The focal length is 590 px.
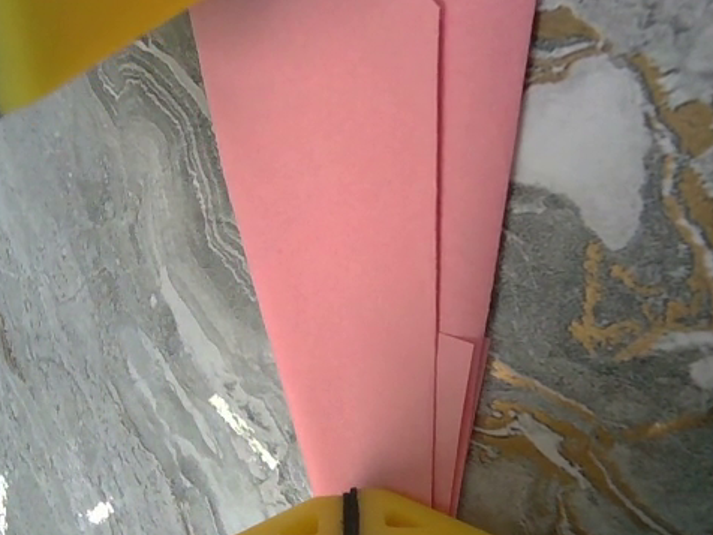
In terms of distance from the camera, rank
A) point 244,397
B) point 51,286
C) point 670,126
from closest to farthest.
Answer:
point 670,126 → point 244,397 → point 51,286

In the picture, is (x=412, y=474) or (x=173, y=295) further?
(x=173, y=295)

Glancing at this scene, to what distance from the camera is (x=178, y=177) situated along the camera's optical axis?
0.375 feet

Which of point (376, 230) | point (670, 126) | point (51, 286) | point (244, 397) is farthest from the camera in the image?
point (51, 286)

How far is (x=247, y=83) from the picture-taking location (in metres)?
0.10

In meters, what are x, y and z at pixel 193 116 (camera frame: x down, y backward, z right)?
(-0.028, -0.110, -0.030)

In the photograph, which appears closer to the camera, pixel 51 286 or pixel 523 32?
pixel 523 32

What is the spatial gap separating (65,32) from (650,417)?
0.263 feet

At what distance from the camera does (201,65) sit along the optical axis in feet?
0.34

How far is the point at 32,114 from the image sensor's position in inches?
5.79

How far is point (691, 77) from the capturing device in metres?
0.06

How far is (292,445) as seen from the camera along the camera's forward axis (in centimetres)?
10.3

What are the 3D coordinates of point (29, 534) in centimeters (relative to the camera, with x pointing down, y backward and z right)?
(8.4, -17.6, -10.3)

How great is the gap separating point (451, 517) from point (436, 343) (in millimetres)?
26

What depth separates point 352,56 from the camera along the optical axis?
83 mm

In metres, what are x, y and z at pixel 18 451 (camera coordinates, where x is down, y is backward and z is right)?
(0.057, -0.174, -0.104)

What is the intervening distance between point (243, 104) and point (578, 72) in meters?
0.05

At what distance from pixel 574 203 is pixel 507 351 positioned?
0.068 ft

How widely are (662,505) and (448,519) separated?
0.087 feet

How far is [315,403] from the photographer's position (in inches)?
3.77

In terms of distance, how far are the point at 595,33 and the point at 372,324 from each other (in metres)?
0.05

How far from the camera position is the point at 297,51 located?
0.09 metres

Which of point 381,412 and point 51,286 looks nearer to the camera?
point 381,412
